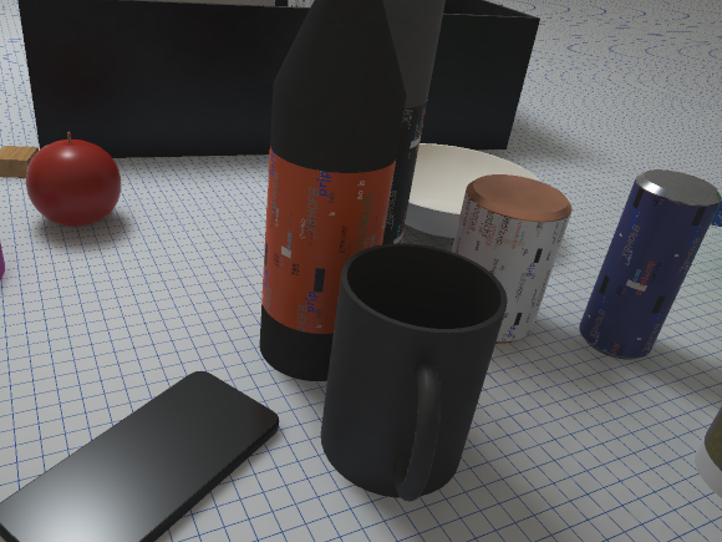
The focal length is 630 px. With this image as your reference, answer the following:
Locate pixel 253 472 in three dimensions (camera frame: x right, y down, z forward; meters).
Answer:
(-0.061, 0.113, 0.346)

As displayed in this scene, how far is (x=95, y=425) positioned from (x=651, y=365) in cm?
39.6

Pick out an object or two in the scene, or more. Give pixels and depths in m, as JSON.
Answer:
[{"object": "can", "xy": [513, 241], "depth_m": 0.438}, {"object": "phone", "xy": [136, 477], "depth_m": 0.321}]

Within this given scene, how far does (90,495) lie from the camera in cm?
30.8

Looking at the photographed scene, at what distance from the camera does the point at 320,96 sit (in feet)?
1.069

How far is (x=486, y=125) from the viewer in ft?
2.815

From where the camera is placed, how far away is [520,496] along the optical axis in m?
0.361

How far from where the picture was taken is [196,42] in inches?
26.49

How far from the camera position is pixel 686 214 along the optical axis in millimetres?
426

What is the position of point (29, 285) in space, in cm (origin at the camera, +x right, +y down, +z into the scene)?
(-26.0, 1.2, 46.9)

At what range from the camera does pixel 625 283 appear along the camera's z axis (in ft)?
1.512

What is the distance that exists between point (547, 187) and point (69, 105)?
0.504 meters

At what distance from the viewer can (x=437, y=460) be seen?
1.111 feet
